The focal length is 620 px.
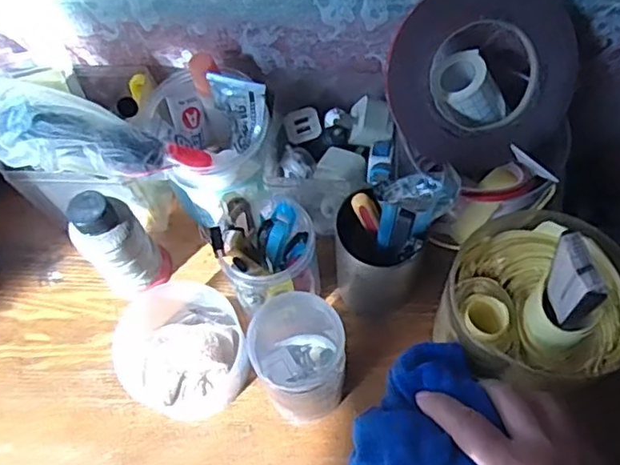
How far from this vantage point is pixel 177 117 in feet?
1.71

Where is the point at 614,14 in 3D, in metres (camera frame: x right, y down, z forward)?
(0.225, -0.162, 0.449)

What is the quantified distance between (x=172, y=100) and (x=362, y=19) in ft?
0.56

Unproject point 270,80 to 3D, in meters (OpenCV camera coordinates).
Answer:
(-0.034, -0.131, 0.532)

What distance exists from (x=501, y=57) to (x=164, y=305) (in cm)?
34.1

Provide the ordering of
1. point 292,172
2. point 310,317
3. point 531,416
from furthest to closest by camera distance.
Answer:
point 292,172
point 310,317
point 531,416

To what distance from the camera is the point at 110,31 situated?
0.50 meters

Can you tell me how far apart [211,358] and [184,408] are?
4.6cm

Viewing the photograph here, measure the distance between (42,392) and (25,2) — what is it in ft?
1.03

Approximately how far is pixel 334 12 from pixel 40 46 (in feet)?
0.82

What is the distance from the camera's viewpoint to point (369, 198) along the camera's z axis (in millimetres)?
455

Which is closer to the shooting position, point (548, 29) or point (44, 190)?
point (548, 29)

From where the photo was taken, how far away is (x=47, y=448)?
0.50 metres

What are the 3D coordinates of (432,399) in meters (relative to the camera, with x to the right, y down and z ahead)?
(0.074, 0.101, 0.374)

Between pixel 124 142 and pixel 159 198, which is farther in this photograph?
pixel 159 198

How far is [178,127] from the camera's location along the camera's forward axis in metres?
0.52

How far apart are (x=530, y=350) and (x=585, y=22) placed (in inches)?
9.72

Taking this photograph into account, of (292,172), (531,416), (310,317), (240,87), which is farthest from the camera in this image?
(292,172)

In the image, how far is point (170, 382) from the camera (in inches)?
19.04

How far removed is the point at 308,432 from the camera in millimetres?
493

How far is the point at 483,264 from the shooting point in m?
0.45

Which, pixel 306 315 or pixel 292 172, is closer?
pixel 306 315

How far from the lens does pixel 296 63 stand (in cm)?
51.7
